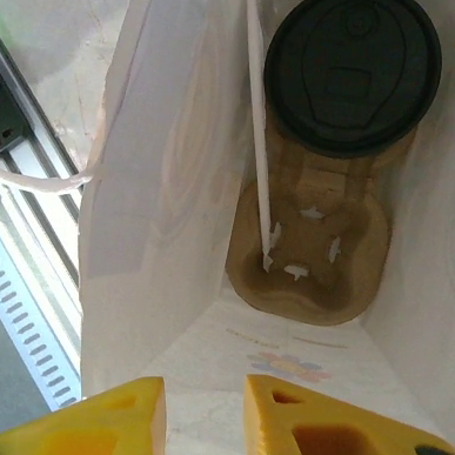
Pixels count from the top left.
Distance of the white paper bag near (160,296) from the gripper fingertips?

4.4in

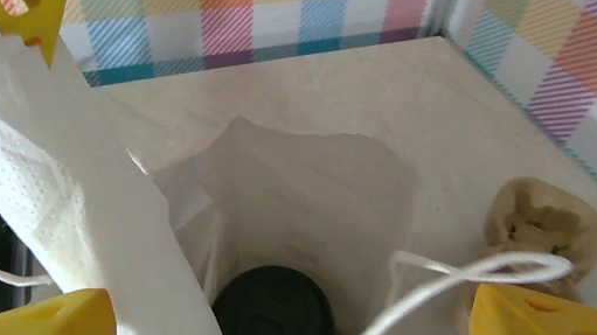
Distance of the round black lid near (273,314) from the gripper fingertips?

9.3in

